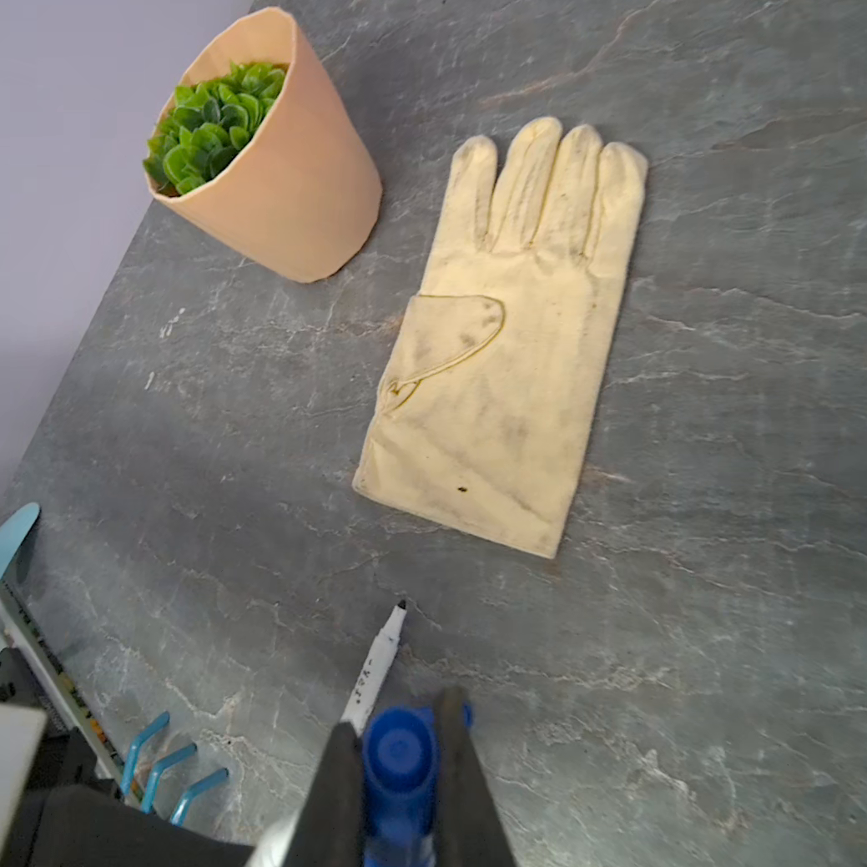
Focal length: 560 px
If the cream glove and the potted plant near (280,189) were both pushed leftward across the camera's view, which of the cream glove or the potted plant would be in the lead?
The potted plant
Pushing the potted plant leftward: does that bring it nearer the image centre?
No
